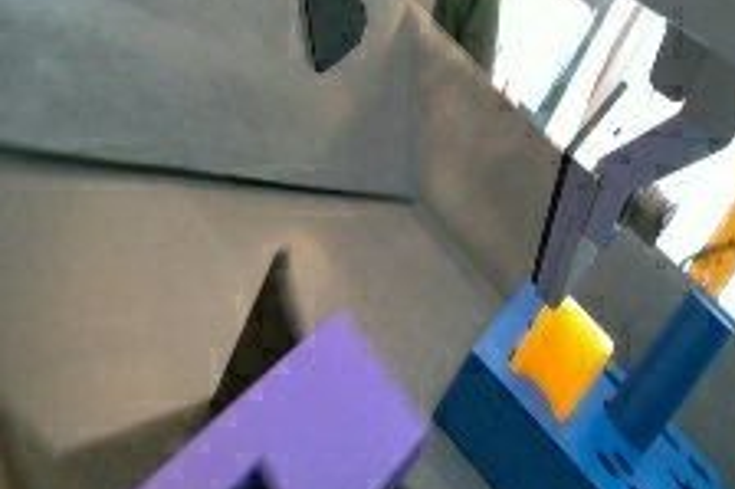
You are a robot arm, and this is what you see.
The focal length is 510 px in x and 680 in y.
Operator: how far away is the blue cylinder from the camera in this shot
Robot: approx. 380 mm
